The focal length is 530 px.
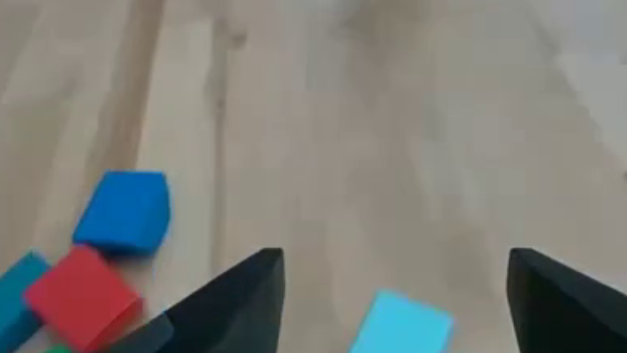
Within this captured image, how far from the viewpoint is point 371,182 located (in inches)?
9.93

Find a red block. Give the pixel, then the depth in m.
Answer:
(83, 295), 0.210 m

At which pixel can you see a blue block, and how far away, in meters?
[125,208], 0.234 meters

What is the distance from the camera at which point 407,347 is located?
183 mm

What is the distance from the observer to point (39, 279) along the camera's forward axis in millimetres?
216

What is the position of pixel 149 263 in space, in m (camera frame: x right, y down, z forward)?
(-0.073, 0.039, 0.239)

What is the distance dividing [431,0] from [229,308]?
1.013ft

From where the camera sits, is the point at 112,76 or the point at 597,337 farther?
the point at 112,76

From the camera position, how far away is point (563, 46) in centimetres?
29.6

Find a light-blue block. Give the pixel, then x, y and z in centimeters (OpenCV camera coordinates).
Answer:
(396, 350), at (2.9, 6.1, 18.2)

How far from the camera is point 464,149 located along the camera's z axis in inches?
10.12

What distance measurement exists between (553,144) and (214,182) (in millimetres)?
169

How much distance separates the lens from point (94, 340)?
0.200 meters

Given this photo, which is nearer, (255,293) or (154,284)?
(255,293)

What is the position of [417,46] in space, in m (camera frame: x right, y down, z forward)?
(0.063, -0.079, 0.313)

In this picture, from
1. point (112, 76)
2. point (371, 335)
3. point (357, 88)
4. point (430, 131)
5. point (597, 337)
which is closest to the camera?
point (597, 337)

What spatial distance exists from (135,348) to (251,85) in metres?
0.255

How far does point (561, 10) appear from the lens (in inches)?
12.47

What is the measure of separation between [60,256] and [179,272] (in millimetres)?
59

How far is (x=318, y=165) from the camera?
10.34 inches
